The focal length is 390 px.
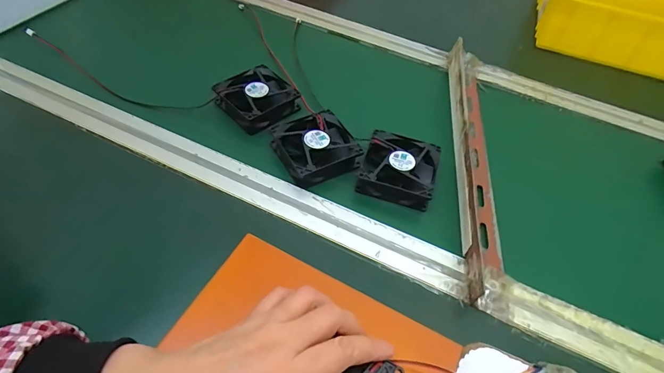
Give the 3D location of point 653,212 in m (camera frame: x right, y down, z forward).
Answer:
(0.407, 0.033, 0.490)

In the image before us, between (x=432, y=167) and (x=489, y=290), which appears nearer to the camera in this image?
(x=489, y=290)

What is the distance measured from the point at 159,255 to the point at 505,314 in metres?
0.561

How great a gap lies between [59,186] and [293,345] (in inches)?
15.88

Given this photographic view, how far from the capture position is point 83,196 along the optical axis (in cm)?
51.5

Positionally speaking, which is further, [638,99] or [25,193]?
[638,99]

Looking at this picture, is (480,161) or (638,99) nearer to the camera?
(480,161)

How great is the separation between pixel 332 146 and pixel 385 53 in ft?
0.774

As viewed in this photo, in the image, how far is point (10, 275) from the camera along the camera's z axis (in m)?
0.479

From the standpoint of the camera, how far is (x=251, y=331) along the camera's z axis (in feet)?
0.823

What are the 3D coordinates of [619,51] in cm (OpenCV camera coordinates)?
(43.9, -20.7, 59.0)

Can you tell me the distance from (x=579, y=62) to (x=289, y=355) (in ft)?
2.202

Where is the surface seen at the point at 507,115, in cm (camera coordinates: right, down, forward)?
(24.6, -10.0, 54.1)

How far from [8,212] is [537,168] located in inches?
26.33

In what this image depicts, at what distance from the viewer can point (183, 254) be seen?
0.717 meters

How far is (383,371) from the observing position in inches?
10.31

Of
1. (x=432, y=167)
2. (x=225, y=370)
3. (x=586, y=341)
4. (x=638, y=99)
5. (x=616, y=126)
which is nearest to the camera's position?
(x=225, y=370)

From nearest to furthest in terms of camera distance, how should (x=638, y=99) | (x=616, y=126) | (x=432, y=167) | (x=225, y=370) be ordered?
(x=225, y=370)
(x=432, y=167)
(x=616, y=126)
(x=638, y=99)

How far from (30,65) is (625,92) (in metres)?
0.901

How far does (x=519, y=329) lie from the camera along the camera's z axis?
13.15 inches

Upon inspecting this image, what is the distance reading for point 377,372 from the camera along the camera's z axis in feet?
0.854

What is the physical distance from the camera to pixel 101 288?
0.589 meters

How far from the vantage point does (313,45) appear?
57.6 centimetres
